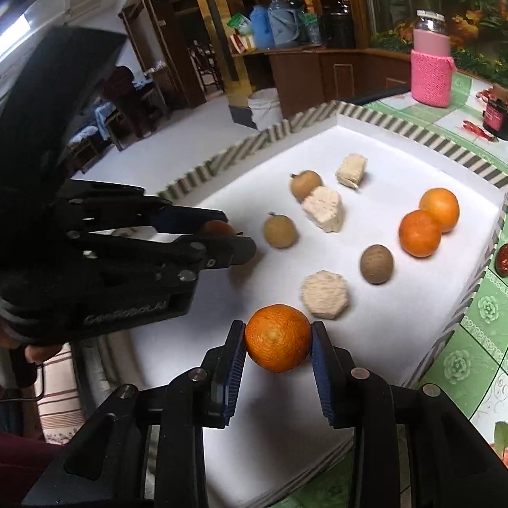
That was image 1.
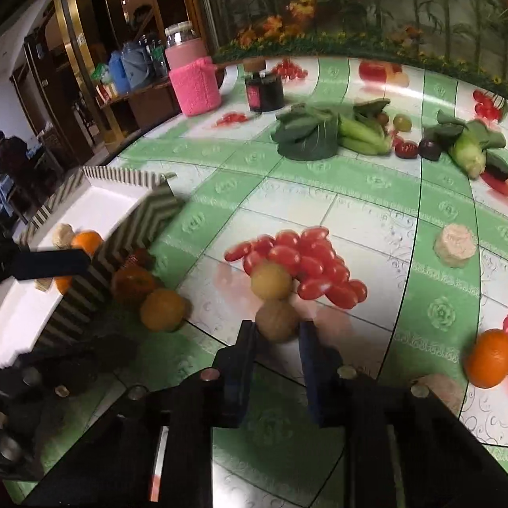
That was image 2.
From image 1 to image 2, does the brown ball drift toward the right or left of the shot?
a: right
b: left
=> b
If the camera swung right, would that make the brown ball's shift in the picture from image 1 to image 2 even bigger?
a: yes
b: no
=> a
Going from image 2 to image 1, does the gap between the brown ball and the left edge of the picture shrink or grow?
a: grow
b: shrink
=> a
